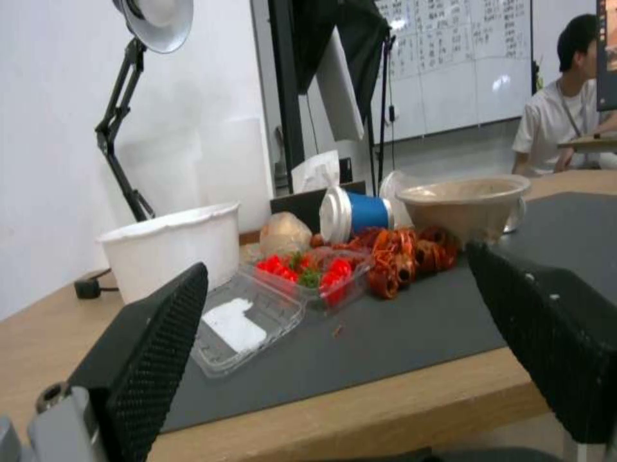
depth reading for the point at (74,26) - 28.2 inches.
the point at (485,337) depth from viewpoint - 9.9 inches.
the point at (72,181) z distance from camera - 29.7 inches.
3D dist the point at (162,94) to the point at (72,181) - 10.8 inches.
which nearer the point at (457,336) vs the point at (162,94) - The point at (457,336).
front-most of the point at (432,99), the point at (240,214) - The point at (240,214).
